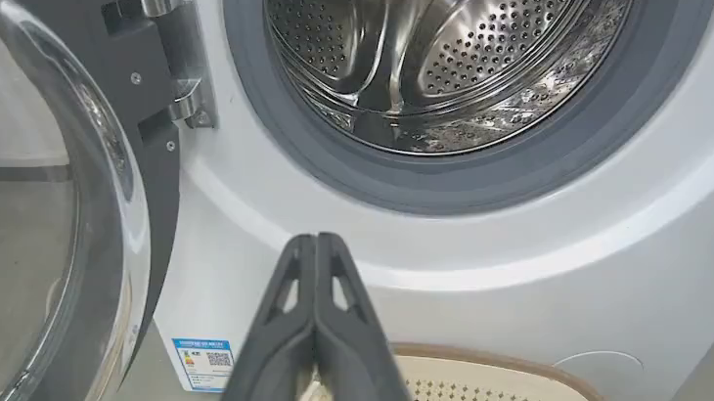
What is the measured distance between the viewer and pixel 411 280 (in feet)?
1.568

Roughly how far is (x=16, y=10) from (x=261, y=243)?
0.305 meters

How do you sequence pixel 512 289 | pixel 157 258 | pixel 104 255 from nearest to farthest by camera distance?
1. pixel 104 255
2. pixel 157 258
3. pixel 512 289

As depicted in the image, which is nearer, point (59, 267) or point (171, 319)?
point (59, 267)

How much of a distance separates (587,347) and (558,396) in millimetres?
63

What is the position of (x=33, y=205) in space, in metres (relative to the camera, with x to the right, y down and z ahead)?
(-0.186, 0.003, 0.262)

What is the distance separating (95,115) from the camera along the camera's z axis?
18.8 cm

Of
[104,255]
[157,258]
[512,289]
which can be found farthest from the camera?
[512,289]

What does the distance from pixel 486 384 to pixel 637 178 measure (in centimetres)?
26.4

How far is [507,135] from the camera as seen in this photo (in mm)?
489

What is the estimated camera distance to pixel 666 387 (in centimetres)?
55.9

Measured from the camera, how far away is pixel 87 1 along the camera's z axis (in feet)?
0.847

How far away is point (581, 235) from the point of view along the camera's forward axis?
44.8cm

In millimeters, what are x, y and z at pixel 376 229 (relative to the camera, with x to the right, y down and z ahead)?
(16, 28, 456)

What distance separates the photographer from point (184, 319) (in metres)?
0.517

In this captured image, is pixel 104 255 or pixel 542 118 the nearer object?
pixel 104 255

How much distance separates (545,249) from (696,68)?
0.189 metres

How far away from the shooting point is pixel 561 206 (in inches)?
17.08

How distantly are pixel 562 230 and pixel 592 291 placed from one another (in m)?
0.073

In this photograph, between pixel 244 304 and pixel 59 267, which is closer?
pixel 59 267

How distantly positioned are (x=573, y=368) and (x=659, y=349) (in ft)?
0.294

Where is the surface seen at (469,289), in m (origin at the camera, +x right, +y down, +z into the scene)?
(0.108, 0.088, 0.472)

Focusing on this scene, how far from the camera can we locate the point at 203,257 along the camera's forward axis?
0.461 metres
